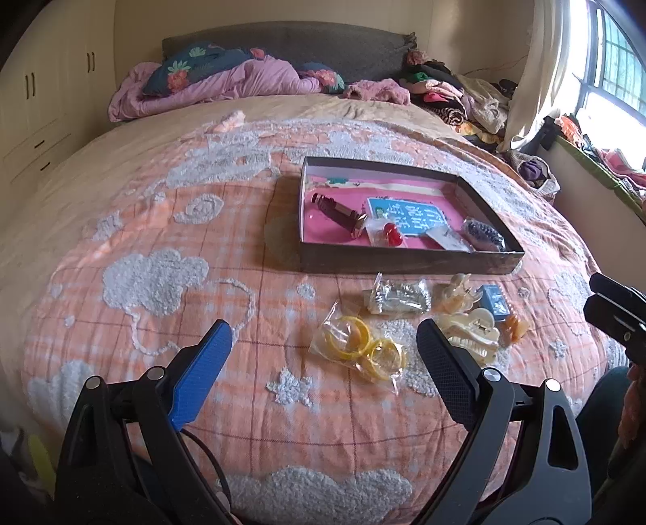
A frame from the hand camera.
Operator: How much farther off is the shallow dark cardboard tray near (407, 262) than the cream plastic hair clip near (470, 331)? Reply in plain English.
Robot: It's 6.4 centimetres farther away.
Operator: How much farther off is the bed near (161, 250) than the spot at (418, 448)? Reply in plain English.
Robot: It's 12.0 centimetres farther away.
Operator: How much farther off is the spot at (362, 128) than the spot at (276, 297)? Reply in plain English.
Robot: It's 46.4 centimetres farther away.
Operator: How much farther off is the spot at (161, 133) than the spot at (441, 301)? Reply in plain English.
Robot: It's 44.6 centimetres farther away.
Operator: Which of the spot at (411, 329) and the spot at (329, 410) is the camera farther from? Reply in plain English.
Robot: The spot at (411, 329).
